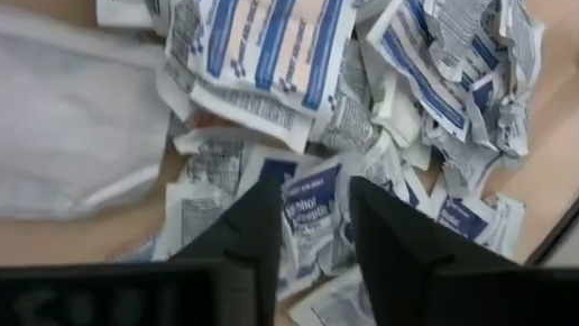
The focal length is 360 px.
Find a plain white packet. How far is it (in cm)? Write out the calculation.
Location: (48, 114)
Endpoints: (47, 20), (47, 218)
Span in the image = 218 - 20 = 198 px
Real span ≈ 5.7 cm
Depth = focal length * real span / span in the image = 360 * 5.7 / 198 = 10.4 cm
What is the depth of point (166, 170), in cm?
12.3
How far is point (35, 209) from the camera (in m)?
0.10
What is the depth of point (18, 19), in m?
0.10
